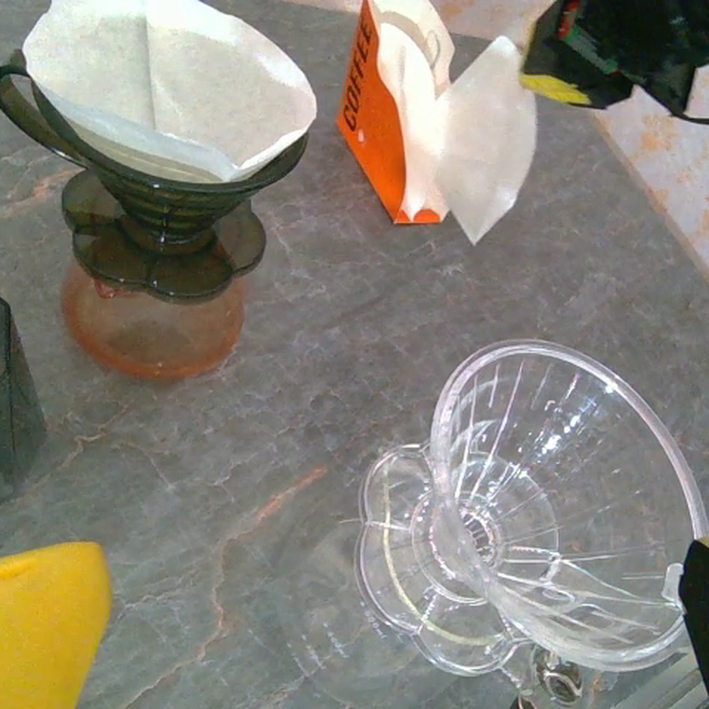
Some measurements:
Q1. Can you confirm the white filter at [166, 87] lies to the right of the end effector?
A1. No

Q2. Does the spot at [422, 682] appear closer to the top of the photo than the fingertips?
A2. No.

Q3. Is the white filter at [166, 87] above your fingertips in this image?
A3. Yes.

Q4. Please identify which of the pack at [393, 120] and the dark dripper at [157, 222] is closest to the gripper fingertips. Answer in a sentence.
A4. Checking the pack at [393, 120] against the dark dripper at [157, 222], the one nearer my gripper is the dark dripper.

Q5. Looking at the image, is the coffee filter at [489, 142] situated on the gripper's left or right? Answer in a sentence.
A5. The coffee filter at [489, 142] lies to the gripper's right.

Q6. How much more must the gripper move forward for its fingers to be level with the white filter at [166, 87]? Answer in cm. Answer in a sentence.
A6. Counting only the direction the gripper points, the white filter at [166, 87] is ahead of the jaw tips by 21.1 cm.

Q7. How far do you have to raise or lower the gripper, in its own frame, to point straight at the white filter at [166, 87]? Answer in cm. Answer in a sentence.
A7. From the hand camera's perspective, the white filter at [166, 87] is offset from the gripper centerline by 6.8 cm up.

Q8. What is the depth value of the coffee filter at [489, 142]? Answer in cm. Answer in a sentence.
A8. The picture puts the coffee filter at [489, 142] at a depth of 42.7 cm.

